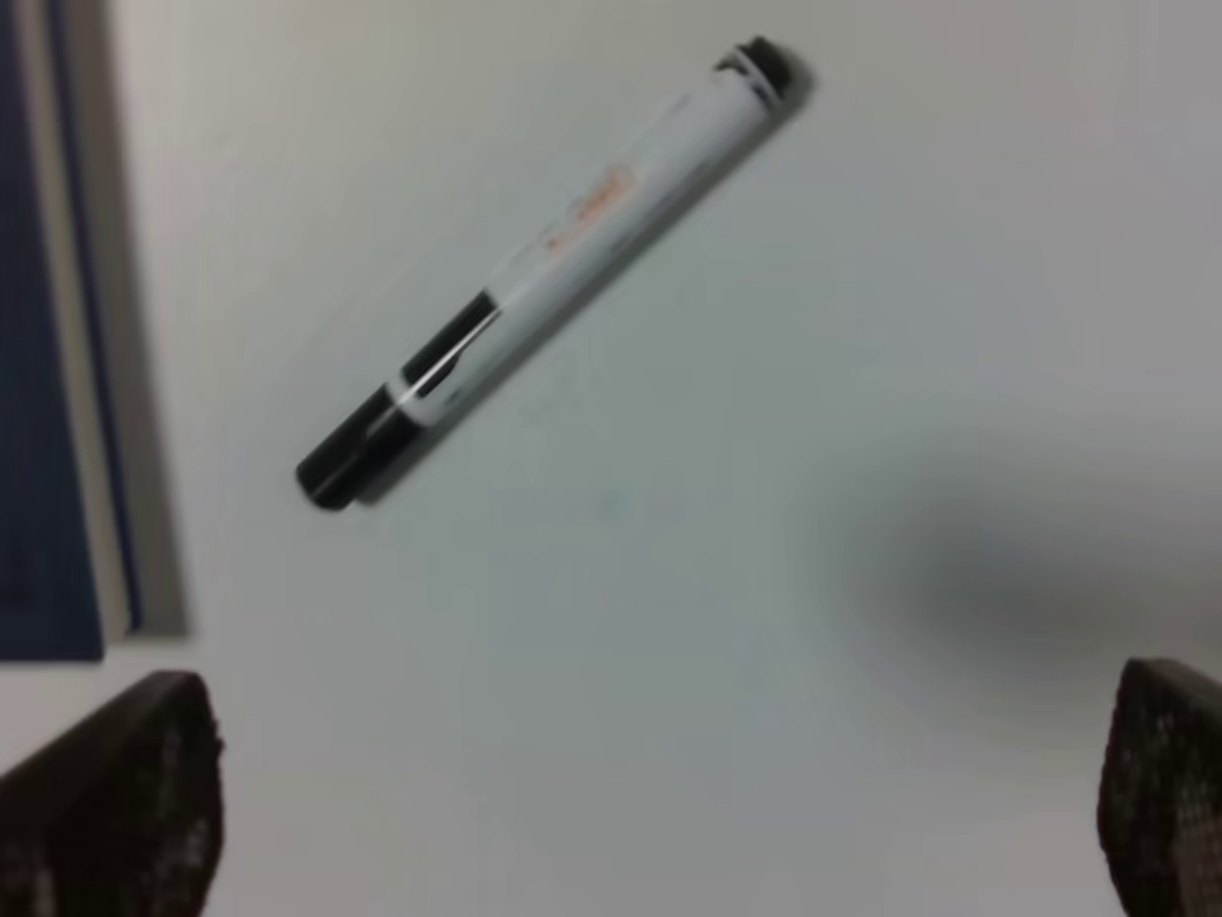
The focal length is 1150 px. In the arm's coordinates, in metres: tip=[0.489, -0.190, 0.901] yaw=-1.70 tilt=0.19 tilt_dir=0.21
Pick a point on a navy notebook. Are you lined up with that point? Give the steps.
Navy notebook: pixel (69, 591)
Going straight down, the gripper lands at: (666, 454)
Offset right in the picture ≈ -0.137 m
Offset up in the picture ≈ -0.029 m
Picture right, in the arm's axes = (cos(yaw), sin(yaw)) = (cos(-1.70), sin(-1.70)) = (-0.129, -0.992)
Picture up, in the arm's axes = (-sin(yaw), cos(yaw)) = (0.992, -0.129)
Move = offset right × picture right + offset up × picture up = -0.137 × (-0.129, -0.992) + (-0.029) × (0.992, -0.129) = (-0.011, 0.140) m
New position = tip + move = (0.489, -0.190) + (-0.011, 0.140) = (0.478, -0.050) m
Length of the move = √((-0.011)² + 0.140²) = 0.140 m
Lined up (within 0.02 m)? 0.140 ≥ 0.02, so no
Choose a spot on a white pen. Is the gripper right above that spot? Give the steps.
White pen: pixel (711, 123)
Going straight down, the gripper lands at: (666, 454)
Offset right in the picture ≈ 0.009 m
Offset up in the picture ≈ 0.075 m
Picture right, in the arm's axes = (cos(yaw), sin(yaw)) = (cos(-1.70), sin(-1.70)) = (-0.129, -0.992)
Picture up, in the arm's axes = (-sin(yaw), cos(yaw)) = (0.992, -0.129)
Move = offset right × picture right + offset up × picture up = 0.009 × (-0.129, -0.992) + 0.075 × (0.992, -0.129) = (0.073, -0.019) m
New position = tip + move = (0.489, -0.190) + (0.073, -0.019) = (0.562, -0.209) m
Length of the move = √(0.073² + (-0.019)²) = 0.075 m
Lined up (within 0.02 m)? 0.075 ≥ 0.02, so no
